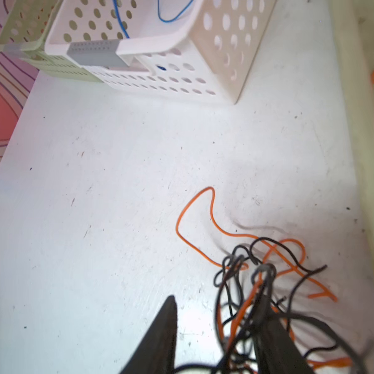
- axial distance tip to the grey strip seen at (96, 51): 0.13 m
- sideways and up-down end effector shift to the grey strip seen at (96, 51): Left 0.09 m, up 0.10 m
